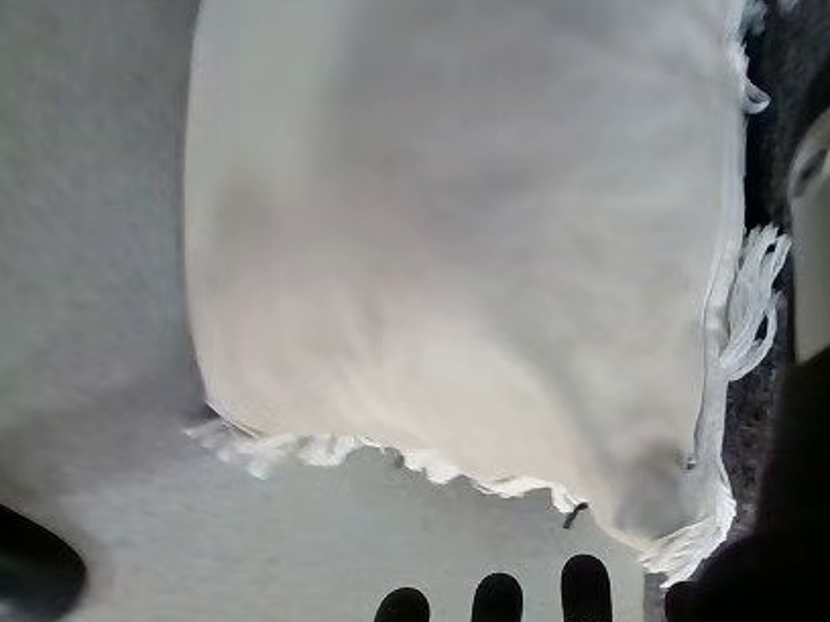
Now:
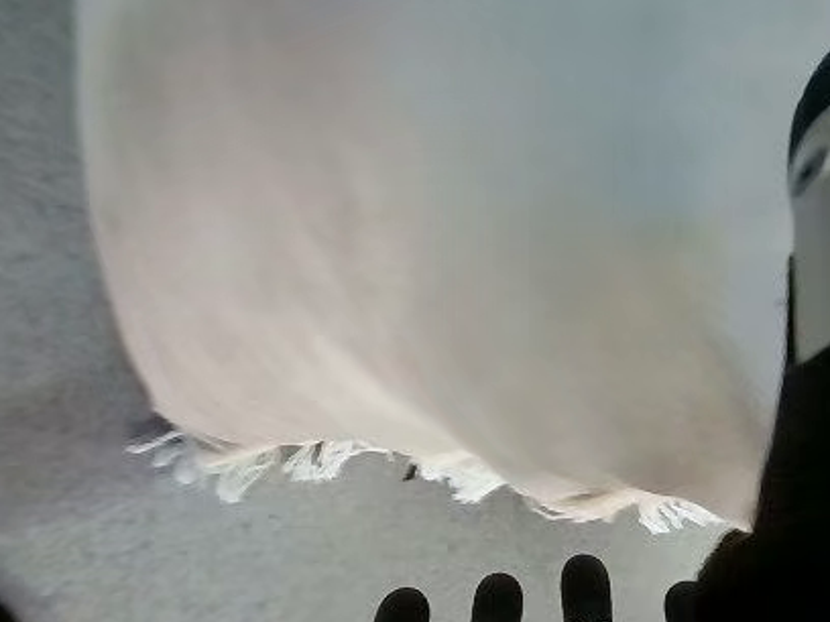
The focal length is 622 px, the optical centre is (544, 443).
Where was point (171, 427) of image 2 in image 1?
[217, 416]
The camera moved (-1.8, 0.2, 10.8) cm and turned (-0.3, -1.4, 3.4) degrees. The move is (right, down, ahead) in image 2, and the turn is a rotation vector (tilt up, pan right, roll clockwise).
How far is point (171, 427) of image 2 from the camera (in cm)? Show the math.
Same point in image 1: (217, 416)
Lens distortion: small
Without the rotation = (217, 416) rotated by (0.3, 1.4, -3.4) degrees = (235, 432)
Parallax in x = 235 − 171 = 64 px
Pixels from centre = 235 − 544 = -309 px
Depth = (focal length × move right − pixels from centre × move ahead) ÷ parallax = (622 × (-1.8) − (-309) × 10.8) ÷ 64 = (-1119.6 − (-3337.2)) ÷ 64 = 2217.6 ÷ 64 = 34.6 cm
